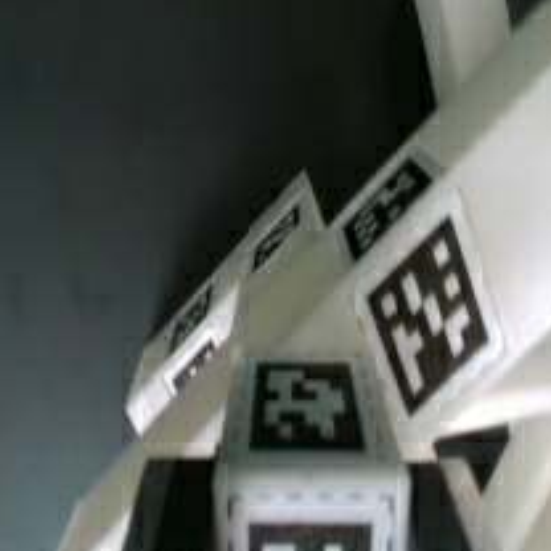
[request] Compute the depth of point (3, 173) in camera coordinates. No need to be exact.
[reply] 8 in
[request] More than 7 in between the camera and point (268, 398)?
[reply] No
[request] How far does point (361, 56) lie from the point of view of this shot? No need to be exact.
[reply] 7 in
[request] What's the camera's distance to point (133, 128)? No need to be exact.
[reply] 7 in
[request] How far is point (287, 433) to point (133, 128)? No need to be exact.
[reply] 6 in
